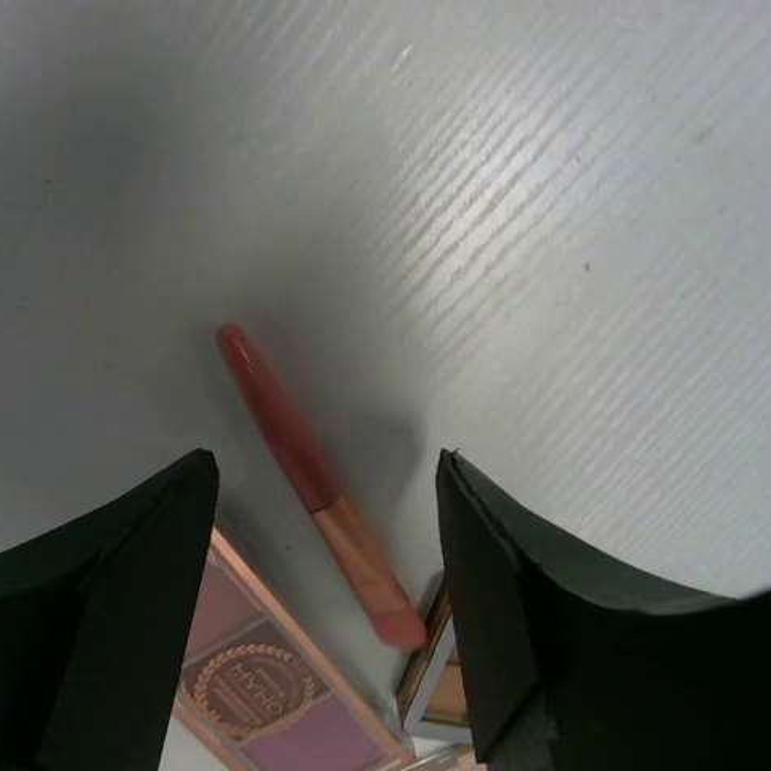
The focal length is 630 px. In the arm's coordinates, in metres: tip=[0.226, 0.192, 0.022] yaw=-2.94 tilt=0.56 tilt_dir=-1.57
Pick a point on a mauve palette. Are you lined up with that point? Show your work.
Mauve palette: at (262, 697)
Spot straight below the gripper: (321, 452)
Offset right in the image ≈ -0.018 m
Offset up in the image ≈ -0.077 m
Image right, in the arm's axes = (cos(yaw), sin(yaw)) = (cos(-2.94), sin(-2.94)) = (-0.980, -0.200)
Image up, in the arm's axes = (-sin(yaw), cos(yaw)) = (0.200, -0.980)
Move = offset right × image right + offset up × image up = -0.018 × (-0.980, -0.200) + (-0.077) × (0.200, -0.980) = (0.002, 0.079) m
New position = tip + move = (0.226, 0.192) + (0.002, 0.079) = (0.228, 0.271) m
Length of the move = √(0.002² + 0.079²) = 0.079 m
Lined up (within 0.02 m)? 0.079 ≥ 0.02, so no
